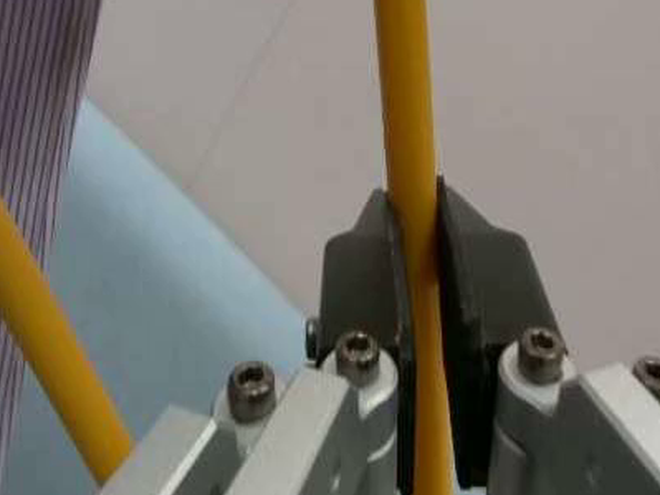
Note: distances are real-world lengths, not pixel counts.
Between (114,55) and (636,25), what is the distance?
1.754ft

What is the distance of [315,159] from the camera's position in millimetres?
554

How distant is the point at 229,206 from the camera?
56.2 centimetres

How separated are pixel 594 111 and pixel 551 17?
84mm

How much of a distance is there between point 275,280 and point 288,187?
73mm

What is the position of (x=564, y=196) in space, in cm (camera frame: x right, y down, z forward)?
(23.9, -3.9, 53.0)

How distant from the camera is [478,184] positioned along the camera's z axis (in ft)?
1.772

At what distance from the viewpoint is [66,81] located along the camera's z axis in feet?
0.466

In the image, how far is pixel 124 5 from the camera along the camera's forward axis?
561 mm

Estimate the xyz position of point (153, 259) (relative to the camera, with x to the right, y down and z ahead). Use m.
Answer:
(-0.166, 0.008, 0.516)

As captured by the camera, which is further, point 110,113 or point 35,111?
point 110,113

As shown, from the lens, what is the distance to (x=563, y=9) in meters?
0.525

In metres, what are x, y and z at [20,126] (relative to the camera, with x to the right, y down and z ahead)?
(-0.079, -0.023, 0.141)

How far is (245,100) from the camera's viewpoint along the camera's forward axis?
0.557m

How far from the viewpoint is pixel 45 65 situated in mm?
137

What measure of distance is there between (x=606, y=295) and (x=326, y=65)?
0.335 metres

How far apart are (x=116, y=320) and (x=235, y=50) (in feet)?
0.756

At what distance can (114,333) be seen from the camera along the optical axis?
497 mm

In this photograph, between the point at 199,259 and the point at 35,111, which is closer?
the point at 35,111

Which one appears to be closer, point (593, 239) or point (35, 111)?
point (35, 111)

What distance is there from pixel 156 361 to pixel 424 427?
1.355 feet
